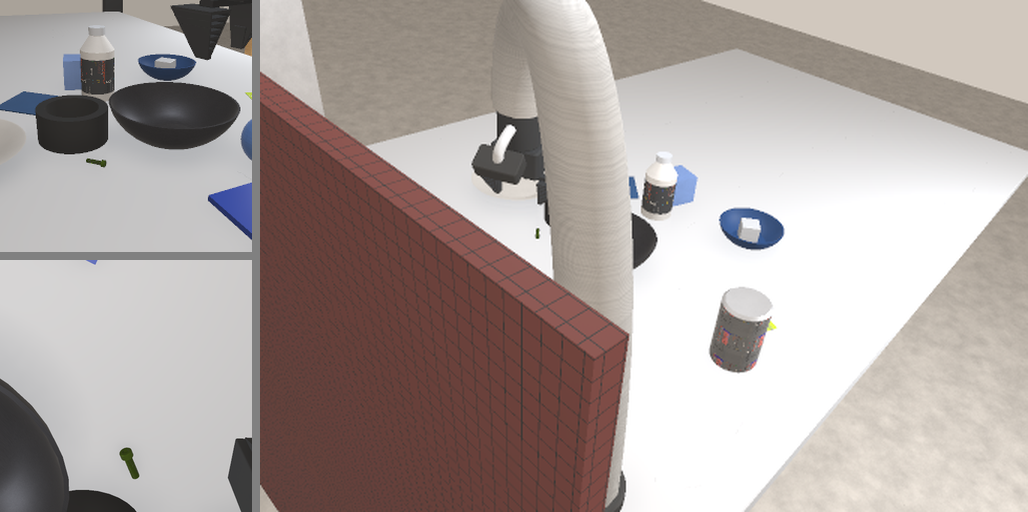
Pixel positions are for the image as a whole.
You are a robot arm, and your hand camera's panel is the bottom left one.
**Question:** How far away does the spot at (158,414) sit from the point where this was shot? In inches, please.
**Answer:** About 11.4 in.

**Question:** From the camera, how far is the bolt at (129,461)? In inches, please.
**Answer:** It's 11.9 in away.

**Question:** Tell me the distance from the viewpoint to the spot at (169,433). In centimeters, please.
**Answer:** Looks like 29.9 cm.

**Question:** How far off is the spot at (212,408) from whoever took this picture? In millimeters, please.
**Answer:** Somewhere near 291 mm.

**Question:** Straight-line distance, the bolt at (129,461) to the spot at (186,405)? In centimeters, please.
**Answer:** It comes to 5.8 cm.

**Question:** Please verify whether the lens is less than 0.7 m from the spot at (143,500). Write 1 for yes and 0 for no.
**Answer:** 1

